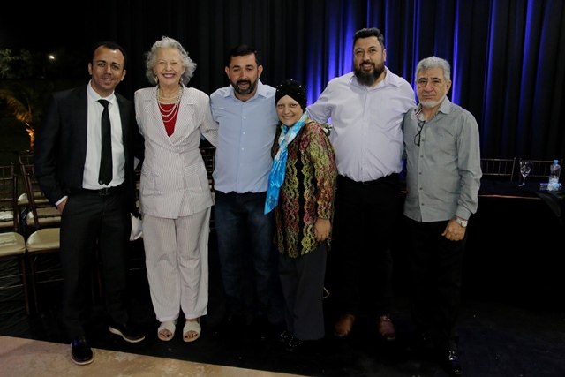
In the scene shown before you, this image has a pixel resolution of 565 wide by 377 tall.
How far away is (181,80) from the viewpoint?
2443 mm

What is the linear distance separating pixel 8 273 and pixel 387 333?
3150 millimetres

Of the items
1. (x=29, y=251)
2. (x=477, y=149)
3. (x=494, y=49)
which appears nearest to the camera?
(x=477, y=149)

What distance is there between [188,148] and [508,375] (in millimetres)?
2034

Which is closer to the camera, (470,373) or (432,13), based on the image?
(470,373)

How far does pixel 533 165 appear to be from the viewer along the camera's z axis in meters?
5.96

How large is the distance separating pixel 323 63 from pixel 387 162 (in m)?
5.16

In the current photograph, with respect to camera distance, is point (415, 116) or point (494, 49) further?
point (494, 49)

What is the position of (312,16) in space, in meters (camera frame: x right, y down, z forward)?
(0.49, -2.75, 6.93)

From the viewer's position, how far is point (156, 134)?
2320 mm

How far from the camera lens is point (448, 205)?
85.8 inches

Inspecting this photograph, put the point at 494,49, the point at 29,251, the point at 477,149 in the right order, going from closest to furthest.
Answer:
the point at 477,149 → the point at 29,251 → the point at 494,49

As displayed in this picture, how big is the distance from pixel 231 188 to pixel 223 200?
108 millimetres

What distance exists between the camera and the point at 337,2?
6.80 meters

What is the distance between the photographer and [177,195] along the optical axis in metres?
2.35

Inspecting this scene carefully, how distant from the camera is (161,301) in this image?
254 centimetres

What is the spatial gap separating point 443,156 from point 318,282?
0.91m

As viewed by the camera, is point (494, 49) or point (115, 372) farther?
point (494, 49)

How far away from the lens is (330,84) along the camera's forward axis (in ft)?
8.48

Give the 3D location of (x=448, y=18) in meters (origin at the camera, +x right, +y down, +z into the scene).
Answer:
(2.41, -2.48, 6.30)

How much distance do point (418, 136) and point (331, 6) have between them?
17.3 ft

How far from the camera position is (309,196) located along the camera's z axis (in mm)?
2176

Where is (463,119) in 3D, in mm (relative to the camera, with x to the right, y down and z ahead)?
(880, -334, 2102)
